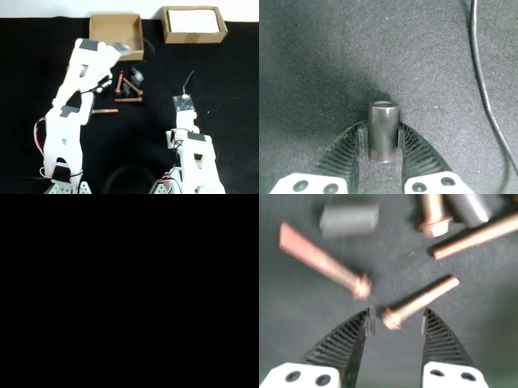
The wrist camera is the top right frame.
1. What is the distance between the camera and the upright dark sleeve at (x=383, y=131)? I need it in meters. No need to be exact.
~0.11 meters
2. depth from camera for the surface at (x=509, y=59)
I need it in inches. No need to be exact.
~5 inches
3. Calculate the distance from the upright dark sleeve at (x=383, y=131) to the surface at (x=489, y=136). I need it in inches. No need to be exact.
~3 inches
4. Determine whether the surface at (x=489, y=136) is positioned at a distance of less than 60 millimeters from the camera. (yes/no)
no
